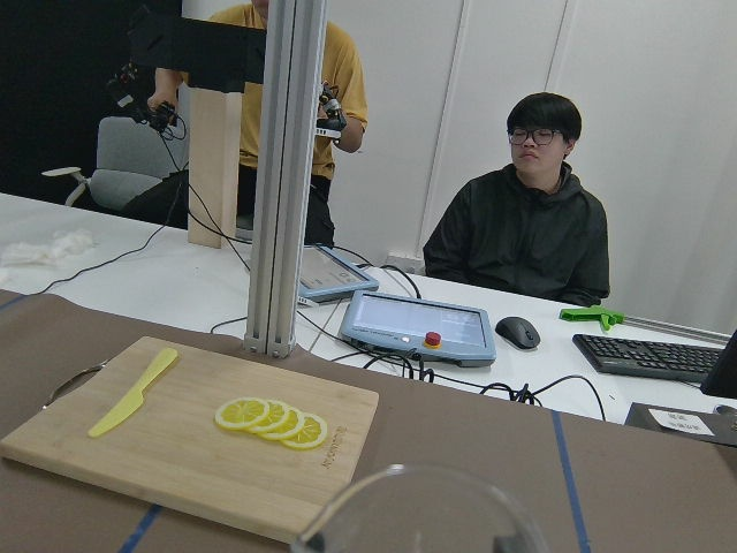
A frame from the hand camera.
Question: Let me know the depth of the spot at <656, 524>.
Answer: About 55.2 centimeters from the camera.

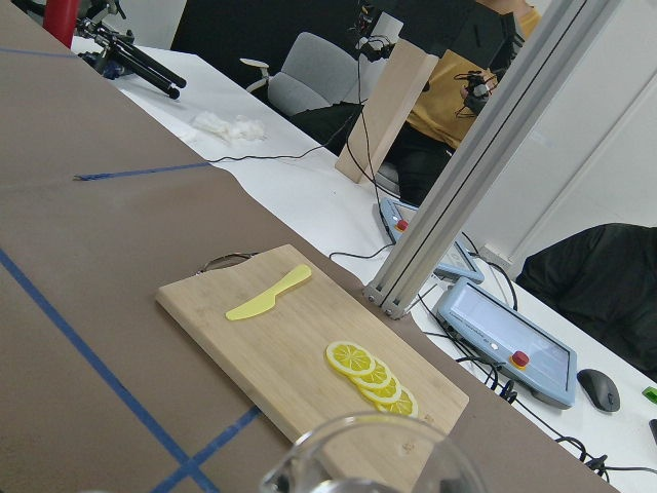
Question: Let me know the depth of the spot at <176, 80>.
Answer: About 124.5 centimeters from the camera.

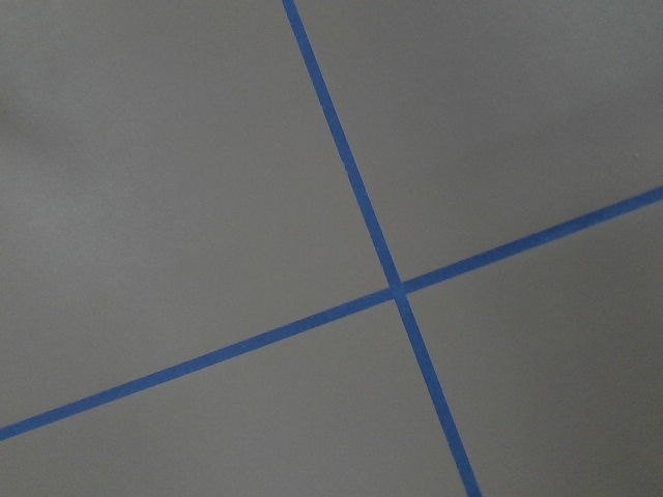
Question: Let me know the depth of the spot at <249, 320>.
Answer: About 39.3 centimeters from the camera.

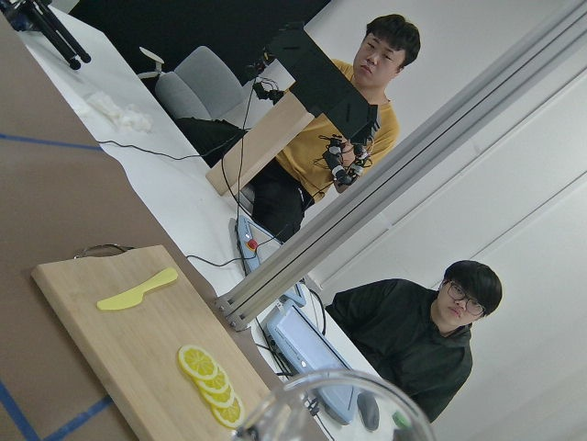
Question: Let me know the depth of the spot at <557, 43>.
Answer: About 55.9 centimeters from the camera.

